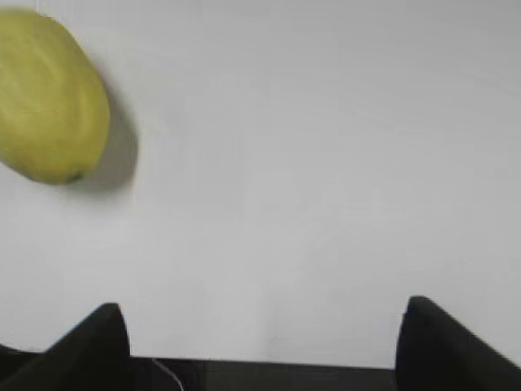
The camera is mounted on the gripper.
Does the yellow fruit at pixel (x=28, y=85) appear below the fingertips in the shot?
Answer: no
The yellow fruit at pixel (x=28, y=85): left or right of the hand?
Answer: left
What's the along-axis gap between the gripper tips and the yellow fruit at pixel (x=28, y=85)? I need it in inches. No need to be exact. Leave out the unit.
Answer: 5
